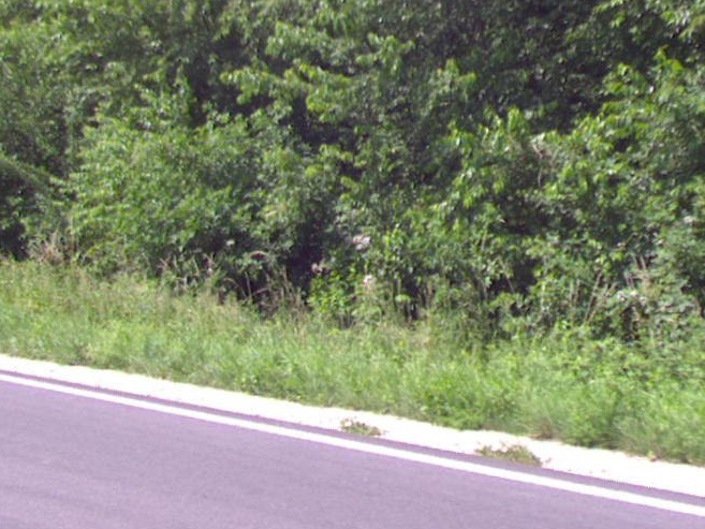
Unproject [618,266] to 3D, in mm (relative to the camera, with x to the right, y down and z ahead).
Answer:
(2877, 18, 11605)

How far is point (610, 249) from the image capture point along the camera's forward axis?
37.8 feet

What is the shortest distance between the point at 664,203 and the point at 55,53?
13.9 meters

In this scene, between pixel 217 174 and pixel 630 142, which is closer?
pixel 630 142

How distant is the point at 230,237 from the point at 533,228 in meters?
3.90

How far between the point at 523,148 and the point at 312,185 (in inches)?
106

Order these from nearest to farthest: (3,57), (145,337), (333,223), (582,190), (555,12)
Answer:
(145,337) < (582,190) < (333,223) < (555,12) < (3,57)

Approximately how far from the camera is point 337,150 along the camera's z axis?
1537 cm

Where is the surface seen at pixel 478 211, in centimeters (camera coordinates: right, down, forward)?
(150, -61, 1271)

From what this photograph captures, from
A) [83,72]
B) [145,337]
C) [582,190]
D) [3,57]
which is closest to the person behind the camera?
[145,337]

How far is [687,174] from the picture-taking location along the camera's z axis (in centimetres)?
1128

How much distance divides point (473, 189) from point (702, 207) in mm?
2626

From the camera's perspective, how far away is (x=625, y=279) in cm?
1156

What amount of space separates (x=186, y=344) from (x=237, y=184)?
15.7 ft

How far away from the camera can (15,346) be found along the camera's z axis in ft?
36.0

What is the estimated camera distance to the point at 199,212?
13787mm

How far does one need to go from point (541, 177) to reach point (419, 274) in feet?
6.12

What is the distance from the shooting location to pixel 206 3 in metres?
16.0

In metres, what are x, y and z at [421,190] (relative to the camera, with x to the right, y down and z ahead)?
(0.97, -1.03, 15.13)

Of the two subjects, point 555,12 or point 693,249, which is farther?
point 555,12

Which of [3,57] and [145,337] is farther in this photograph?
[3,57]

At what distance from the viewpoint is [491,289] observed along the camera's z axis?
13.3 meters

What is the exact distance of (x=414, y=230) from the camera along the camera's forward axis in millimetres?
12680
